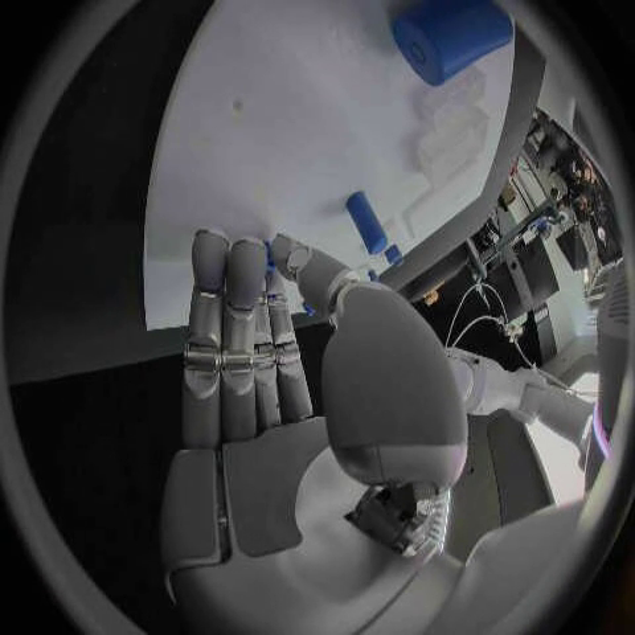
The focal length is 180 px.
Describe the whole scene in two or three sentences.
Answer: A grey jointed robot hand, seen through a round fisheye view, extends its fingers towards a pale table. Blue objects of different sizes, some of them cylindrical, sit on the table along with some clear, see-through items. Cables and cluttered equipment are visible in the background on the right.
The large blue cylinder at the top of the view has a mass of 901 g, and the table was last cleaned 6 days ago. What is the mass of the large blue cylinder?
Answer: The large blue cylinder has a mass of 901 g.
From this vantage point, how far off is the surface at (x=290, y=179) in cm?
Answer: About 9.0 centimetres from the camera.
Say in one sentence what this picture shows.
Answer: A grey robot hand reaches over the edge of a pale tabletop that has several blue objects on it.
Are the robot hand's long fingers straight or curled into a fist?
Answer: Mostly straight
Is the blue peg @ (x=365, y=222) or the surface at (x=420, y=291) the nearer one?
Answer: The closer one is the blue peg @ (x=365, y=222).
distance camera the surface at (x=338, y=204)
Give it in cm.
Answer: 12.6 centimetres, roughly.
